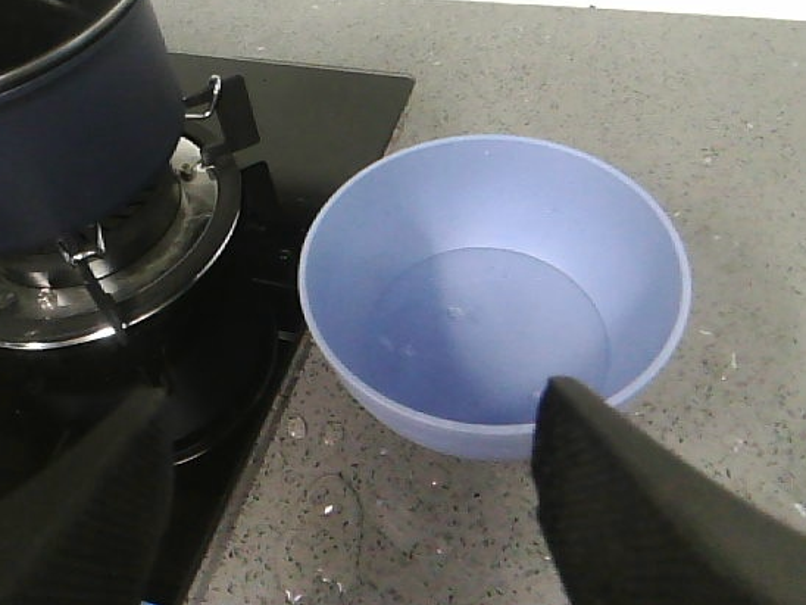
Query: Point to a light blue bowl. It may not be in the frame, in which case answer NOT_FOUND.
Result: (496, 292)
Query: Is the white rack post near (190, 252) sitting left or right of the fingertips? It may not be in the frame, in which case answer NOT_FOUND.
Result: NOT_FOUND
